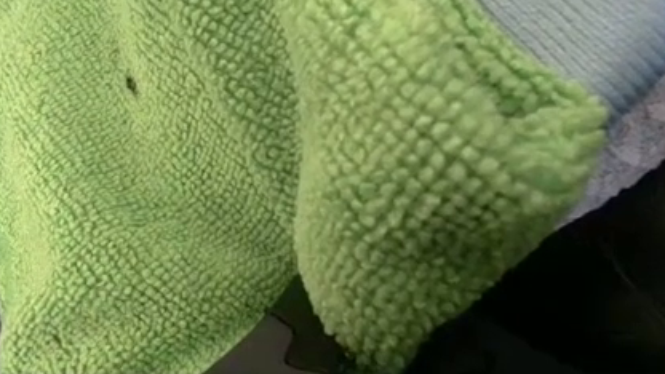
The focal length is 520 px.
Centering the tool tip on the green towel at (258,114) calls for a sideways translation of 2 centimeters left.
In the end effector frame, the vertical misalignment between the approach axis and the green towel is 3 centimeters up.
